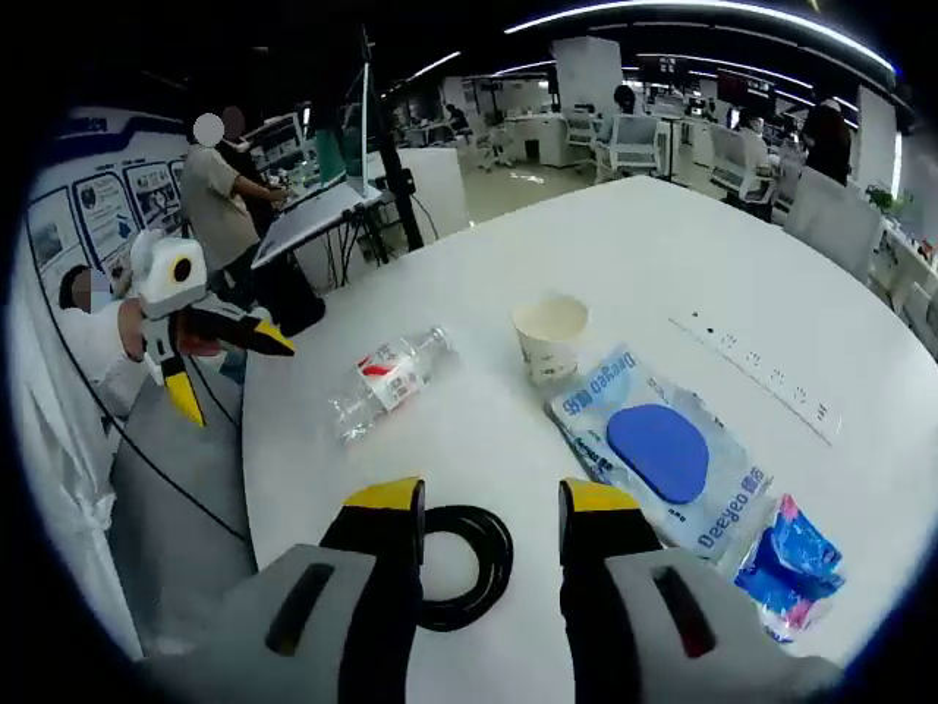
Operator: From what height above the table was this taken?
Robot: The lens's height over the table is 254 millimetres.
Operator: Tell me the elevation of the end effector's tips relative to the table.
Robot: The tool tip's height over the table is 126 millimetres.
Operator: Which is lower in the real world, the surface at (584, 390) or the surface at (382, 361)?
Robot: Of the surface at (584, 390) and the surface at (382, 361), the surface at (584, 390) is lower.
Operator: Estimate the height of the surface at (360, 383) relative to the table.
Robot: Relative to the table, the height of the surface at (360, 383) is 51 millimetres.
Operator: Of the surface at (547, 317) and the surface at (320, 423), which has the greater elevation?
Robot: The one that's higher is the surface at (547, 317).
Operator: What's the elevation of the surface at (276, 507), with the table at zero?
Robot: The surface at (276, 507) is 0 millimetres above the table.
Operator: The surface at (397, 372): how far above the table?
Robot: The surface at (397, 372) is 46 millimetres above the table.
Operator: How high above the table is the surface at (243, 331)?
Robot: The surface at (243, 331) is 144 millimetres above the table.
